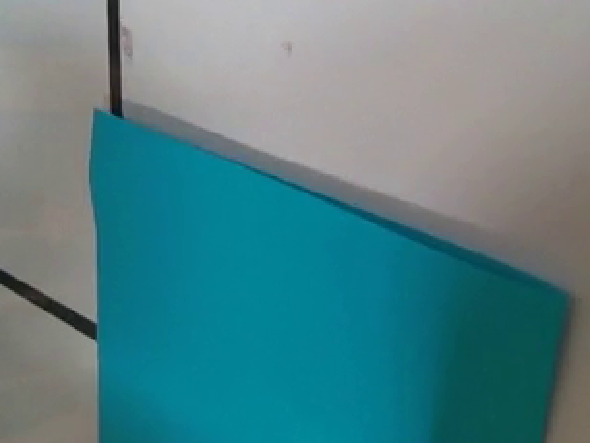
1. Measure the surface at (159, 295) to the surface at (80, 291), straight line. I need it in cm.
3.0 centimetres
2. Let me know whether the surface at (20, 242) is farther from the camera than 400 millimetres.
no
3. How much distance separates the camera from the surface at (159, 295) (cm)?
13.7 centimetres
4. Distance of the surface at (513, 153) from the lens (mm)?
79 millimetres
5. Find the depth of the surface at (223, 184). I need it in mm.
116 millimetres
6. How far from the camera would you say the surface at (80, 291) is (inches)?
6.3 inches
